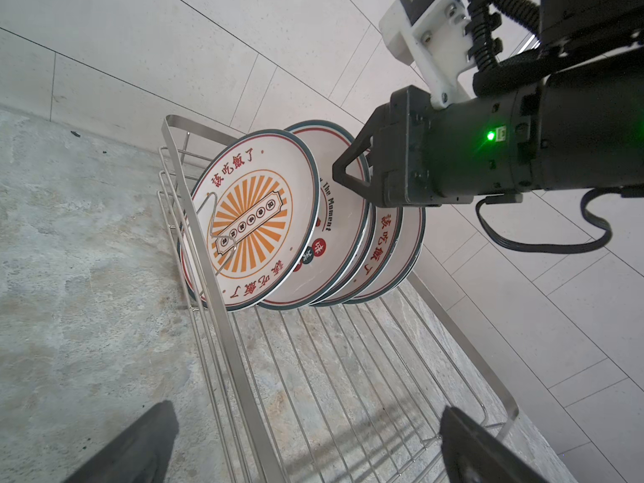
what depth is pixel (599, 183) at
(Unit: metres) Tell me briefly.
Around 0.146 meters.
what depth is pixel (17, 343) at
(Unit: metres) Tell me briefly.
Around 0.185 meters.
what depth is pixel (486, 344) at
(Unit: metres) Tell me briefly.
Around 0.706 meters.
